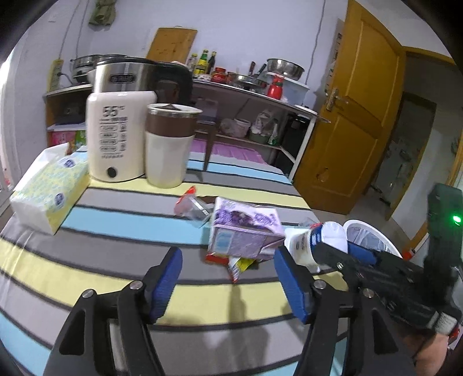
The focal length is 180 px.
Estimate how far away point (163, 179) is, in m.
0.285
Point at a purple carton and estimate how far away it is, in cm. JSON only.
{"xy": [243, 230], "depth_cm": 15.9}
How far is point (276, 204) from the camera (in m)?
0.342
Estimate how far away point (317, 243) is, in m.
0.161
